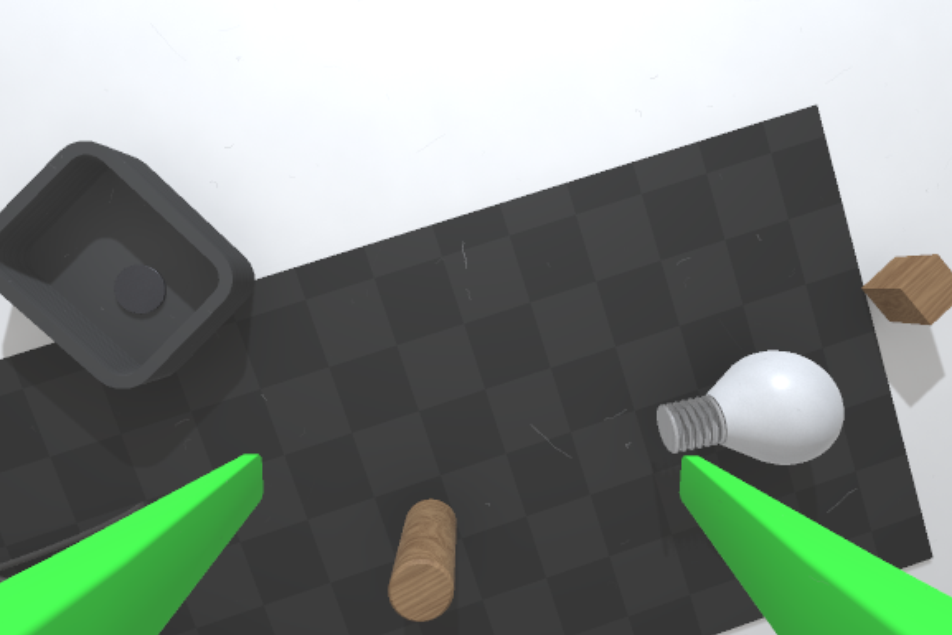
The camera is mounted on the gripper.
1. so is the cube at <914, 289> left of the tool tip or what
no
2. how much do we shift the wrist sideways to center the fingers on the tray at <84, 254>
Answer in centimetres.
20.4 left
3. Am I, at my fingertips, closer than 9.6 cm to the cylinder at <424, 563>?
no
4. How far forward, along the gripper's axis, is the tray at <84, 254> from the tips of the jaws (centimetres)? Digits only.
16.5
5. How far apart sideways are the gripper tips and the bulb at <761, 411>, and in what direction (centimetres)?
13.7 right
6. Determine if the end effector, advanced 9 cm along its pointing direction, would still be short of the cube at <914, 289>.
yes
